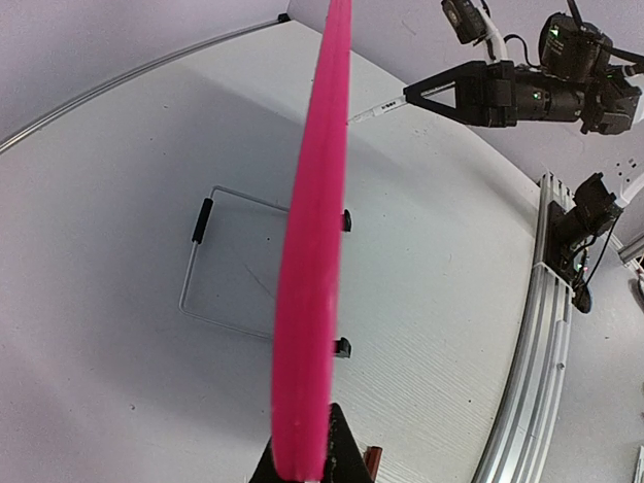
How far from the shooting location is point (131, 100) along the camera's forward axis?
443mm

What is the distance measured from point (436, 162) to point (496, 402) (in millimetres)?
398

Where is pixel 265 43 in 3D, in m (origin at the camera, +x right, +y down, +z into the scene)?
(-0.115, -0.408, 0.639)

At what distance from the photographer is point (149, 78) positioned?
1.580ft

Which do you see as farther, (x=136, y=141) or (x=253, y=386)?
(x=136, y=141)

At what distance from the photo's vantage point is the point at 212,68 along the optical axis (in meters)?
0.541

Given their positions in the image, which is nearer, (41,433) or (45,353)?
(41,433)

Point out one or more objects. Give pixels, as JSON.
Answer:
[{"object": "wire stand", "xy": [203, 220]}]

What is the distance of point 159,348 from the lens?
0.949ft

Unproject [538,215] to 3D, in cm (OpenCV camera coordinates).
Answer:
(43.7, -5.1, 61.7)

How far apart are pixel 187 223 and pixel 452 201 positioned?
398mm

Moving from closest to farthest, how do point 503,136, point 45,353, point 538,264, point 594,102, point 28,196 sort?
point 45,353
point 594,102
point 28,196
point 538,264
point 503,136

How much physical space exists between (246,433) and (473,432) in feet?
0.827

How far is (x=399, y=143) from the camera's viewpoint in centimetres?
57.0

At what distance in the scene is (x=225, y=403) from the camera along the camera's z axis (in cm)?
28.4

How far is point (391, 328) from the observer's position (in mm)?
379

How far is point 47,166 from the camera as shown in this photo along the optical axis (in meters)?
0.341

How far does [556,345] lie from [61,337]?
0.625 m
